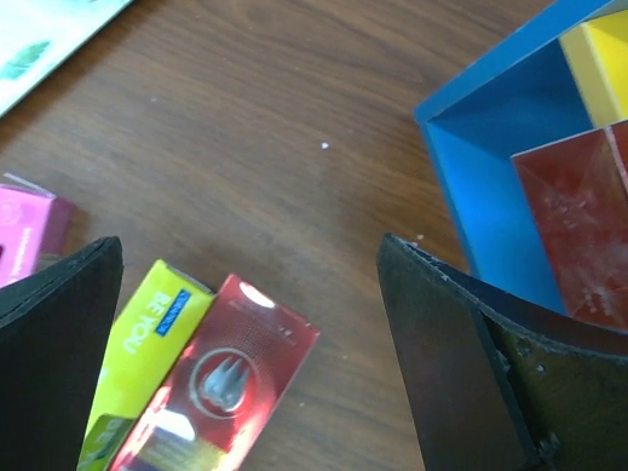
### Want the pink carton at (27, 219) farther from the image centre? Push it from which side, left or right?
right

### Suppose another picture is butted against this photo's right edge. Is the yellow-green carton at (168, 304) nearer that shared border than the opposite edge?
no

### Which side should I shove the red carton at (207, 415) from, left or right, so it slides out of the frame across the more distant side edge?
left

